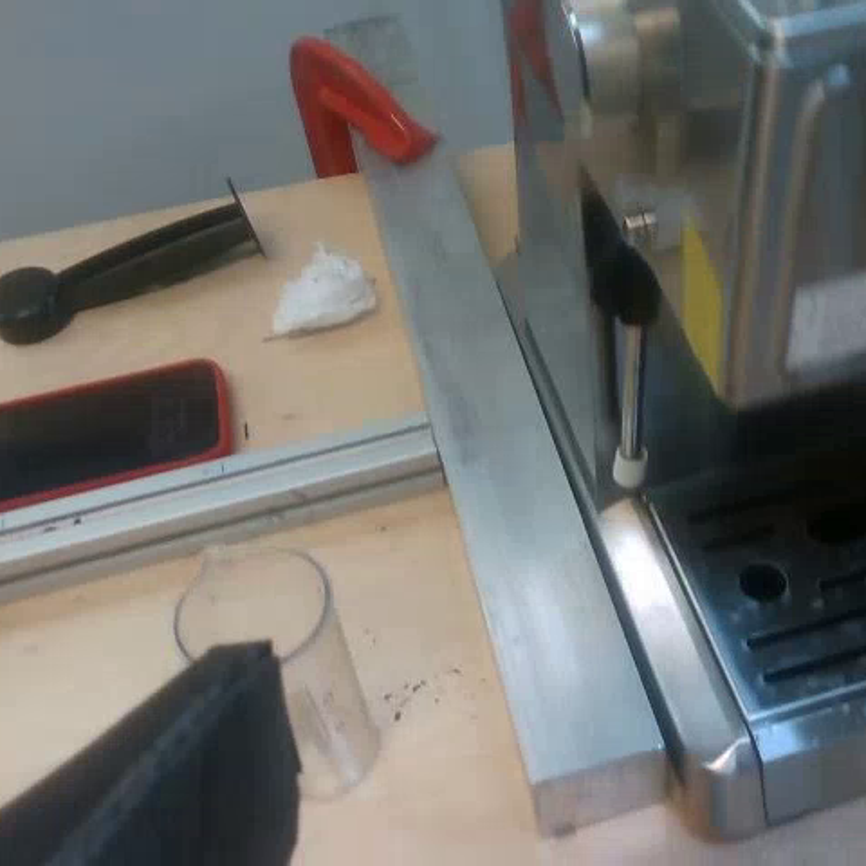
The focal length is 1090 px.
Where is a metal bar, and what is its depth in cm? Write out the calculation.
Pixel: (62, 542)
Opposite edges: (196, 467), (216, 542)
Apparent size = √((216 − 196)² + (542 − 467)²) = 78 px
Real size ≈ 3.7 cm
Depth = focal length × real size ÷ apparent size = 1090 × 3.7 ÷ 78 = 51.7 cm
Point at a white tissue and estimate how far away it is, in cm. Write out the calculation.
Pixel: (331, 293)
Opposite edges: (281, 293), (366, 276)
Apparent size = √((366 − 281)² + (293 − 276)²) = 87 px
Real size ≈ 4.7 cm
Depth = focal length × real size ÷ apparent size = 1090 × 4.7 ÷ 87 = 58.9 cm
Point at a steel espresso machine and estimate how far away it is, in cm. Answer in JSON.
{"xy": [823, 302], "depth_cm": 24.2}
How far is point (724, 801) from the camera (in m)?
0.40
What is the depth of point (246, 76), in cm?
73.2
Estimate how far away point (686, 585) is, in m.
0.43
